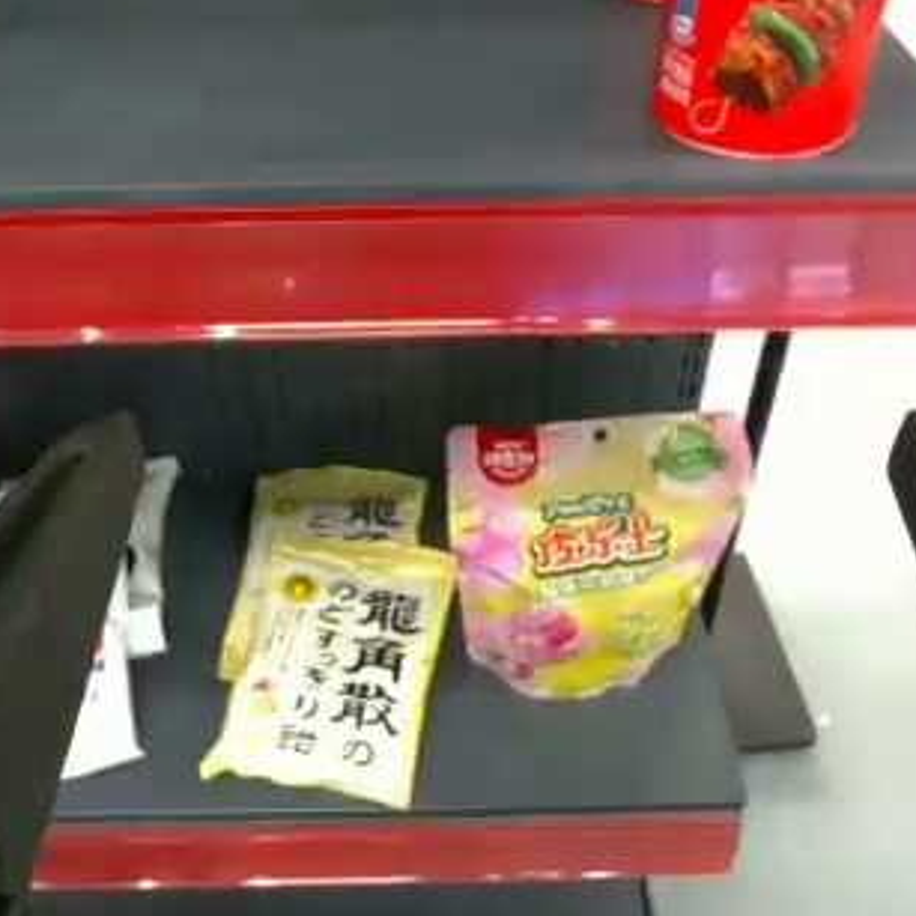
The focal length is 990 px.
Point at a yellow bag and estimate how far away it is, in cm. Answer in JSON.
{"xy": [323, 729], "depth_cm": 63.4}
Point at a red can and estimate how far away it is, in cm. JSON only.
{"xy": [774, 7], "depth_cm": 28.1}
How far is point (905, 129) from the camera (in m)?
0.32
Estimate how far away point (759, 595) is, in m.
1.35
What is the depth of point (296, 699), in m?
0.65
